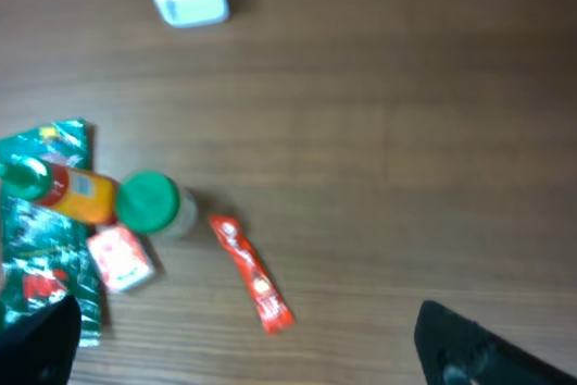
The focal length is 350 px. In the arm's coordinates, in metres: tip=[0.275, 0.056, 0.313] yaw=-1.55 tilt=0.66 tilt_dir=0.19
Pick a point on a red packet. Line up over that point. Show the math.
Red packet: at (274, 310)
Where the gripper would land: (284, 280)
Error right in the picture ≈ -0.012 m
Error up in the picture ≈ -0.033 m
Picture right, in the arm's axes = (cos(yaw), sin(yaw)) = (cos(-1.55), sin(-1.55)) = (0.021, -1.000)
Picture up, in the arm's axes = (-sin(yaw), cos(yaw)) = (1.000, 0.021)
Move = error right * picture right + error up * picture up = -0.012 * (0.021, -1.000) + (-0.033) * (1.000, 0.021) = (-0.033, 0.011) m
New position = tip + move = (0.275, 0.056) + (-0.033, 0.011) = (0.242, 0.067) m
Distance to move = sqrt((-0.033)^2 + 0.011^2) = 0.035 m
Already lined up (within 0.02 m)? 0.035 >= 0.02, so no
